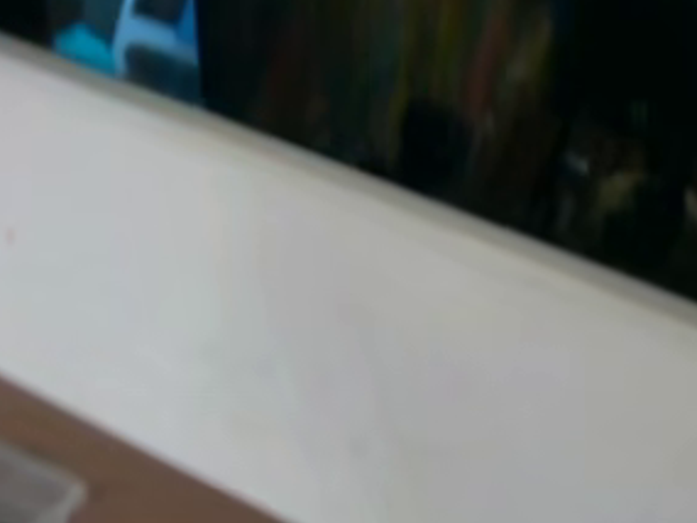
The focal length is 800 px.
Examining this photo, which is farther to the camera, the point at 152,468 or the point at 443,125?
the point at 152,468

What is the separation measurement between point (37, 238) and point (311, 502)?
0.439 metres

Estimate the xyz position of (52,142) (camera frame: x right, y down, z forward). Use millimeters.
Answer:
(-331, -132, 935)

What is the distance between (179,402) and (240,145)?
11.58 inches

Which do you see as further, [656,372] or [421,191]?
[421,191]

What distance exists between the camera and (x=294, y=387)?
0.852 metres

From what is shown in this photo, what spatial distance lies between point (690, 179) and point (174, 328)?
1.844ft

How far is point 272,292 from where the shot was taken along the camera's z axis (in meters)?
0.851

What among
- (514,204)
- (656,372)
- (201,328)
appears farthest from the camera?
(201,328)

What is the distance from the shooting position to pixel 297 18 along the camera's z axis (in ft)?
2.806

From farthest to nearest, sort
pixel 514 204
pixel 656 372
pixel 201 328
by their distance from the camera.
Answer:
pixel 201 328
pixel 514 204
pixel 656 372

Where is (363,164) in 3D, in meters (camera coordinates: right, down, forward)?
(0.018, -0.100, 0.842)

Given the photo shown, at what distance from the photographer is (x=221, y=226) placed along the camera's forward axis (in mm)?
866

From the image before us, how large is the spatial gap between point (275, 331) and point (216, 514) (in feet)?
0.676

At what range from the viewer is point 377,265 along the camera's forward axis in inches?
31.72

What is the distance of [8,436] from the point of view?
2.897 ft

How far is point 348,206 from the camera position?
0.812 metres

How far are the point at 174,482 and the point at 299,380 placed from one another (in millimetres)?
191

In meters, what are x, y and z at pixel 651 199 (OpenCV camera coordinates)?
(0.291, -0.060, 0.739)

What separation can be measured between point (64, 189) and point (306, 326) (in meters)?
0.327

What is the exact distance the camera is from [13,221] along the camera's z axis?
96.4 centimetres

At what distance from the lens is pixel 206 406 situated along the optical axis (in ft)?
2.930

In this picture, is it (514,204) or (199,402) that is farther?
(199,402)
